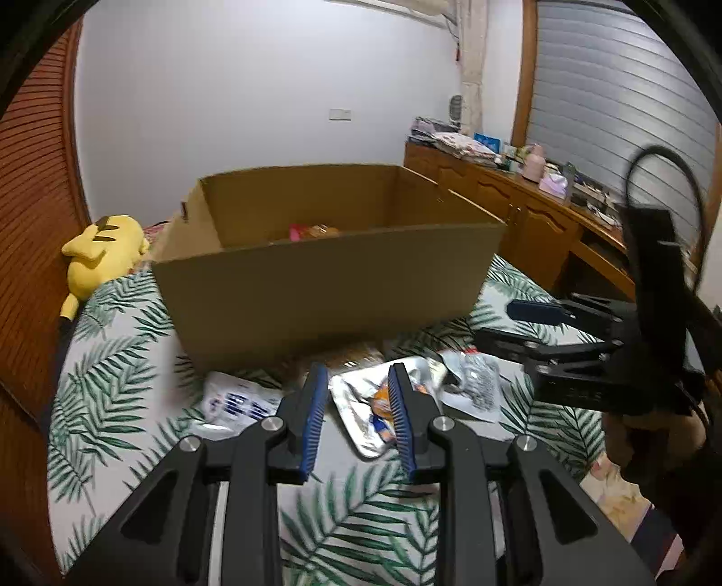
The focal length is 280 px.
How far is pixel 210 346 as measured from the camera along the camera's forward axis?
0.200 m

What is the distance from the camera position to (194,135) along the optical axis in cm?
135.6

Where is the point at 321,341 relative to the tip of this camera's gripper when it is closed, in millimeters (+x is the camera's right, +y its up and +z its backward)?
(-32, -3, -114)

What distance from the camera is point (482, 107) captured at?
1588 millimetres

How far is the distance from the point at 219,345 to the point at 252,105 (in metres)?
1.885

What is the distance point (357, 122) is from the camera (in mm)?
1790

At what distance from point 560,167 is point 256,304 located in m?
1.874

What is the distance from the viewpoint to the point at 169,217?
160.9cm

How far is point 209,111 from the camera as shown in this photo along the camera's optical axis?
51.14 inches

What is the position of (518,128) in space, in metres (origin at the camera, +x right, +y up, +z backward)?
(1.120, 1.196, -1.427)

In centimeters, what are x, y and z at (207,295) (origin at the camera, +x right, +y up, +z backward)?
(-10.3, 0.3, -17.0)

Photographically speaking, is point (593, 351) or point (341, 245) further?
point (341, 245)

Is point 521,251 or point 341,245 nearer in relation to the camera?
point 341,245

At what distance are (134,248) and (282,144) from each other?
133.5 cm

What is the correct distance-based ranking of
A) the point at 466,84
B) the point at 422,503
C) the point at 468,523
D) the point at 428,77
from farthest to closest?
the point at 428,77 > the point at 466,84 > the point at 422,503 > the point at 468,523

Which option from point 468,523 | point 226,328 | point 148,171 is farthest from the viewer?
point 148,171

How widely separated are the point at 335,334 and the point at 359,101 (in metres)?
2.074

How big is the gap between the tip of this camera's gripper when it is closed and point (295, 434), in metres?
0.059

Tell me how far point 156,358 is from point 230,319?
125mm

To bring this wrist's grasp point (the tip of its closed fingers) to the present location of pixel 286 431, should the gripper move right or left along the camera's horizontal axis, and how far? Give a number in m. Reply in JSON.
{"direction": "left", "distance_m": 0.022}

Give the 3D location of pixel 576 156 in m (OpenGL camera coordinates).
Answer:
(1.369, 0.901, -1.159)

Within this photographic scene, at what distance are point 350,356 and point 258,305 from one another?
3.50 inches

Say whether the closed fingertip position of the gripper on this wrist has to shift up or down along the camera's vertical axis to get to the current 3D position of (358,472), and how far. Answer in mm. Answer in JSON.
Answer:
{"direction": "down", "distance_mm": 90}

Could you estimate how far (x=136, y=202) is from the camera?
4.607ft

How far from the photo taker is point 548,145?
1317 millimetres

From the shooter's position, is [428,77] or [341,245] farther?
[428,77]

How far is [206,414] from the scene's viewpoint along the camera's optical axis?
0.567 feet
